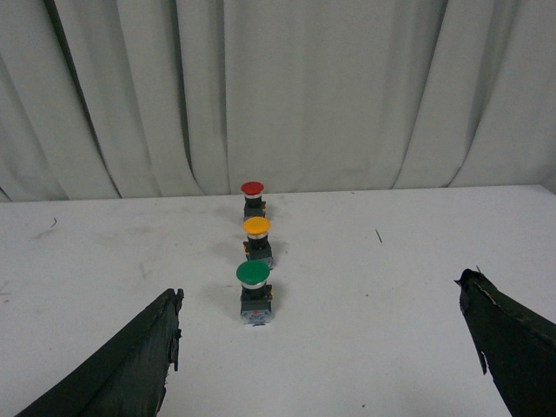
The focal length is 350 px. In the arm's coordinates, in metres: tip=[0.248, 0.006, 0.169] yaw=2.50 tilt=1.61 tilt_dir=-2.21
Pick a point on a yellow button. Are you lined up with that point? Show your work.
Yellow button: at (256, 237)
Spot straight below the gripper: below the image
Error right in the image ≈ -0.046 m
Error up in the image ≈ 0.326 m
Image right, in the arm's axes = (cos(yaw), sin(yaw)) = (cos(2.50), sin(2.50)) = (-0.801, 0.598)
Image up, in the arm's axes = (-sin(yaw), cos(yaw)) = (-0.598, -0.801)
Move = error right × image right + error up × image up = -0.046 × (-0.801, 0.598) + 0.326 × (-0.598, -0.801) = (-0.158, -0.289) m
Goal = tip + move = (0.248, 0.006) + (-0.158, -0.289) = (0.090, -0.283) m
Length of the move = √((-0.158)² + (-0.289)²) = 0.329 m
Lined up (within 0.02 m)? 0.329 ≥ 0.02, so no
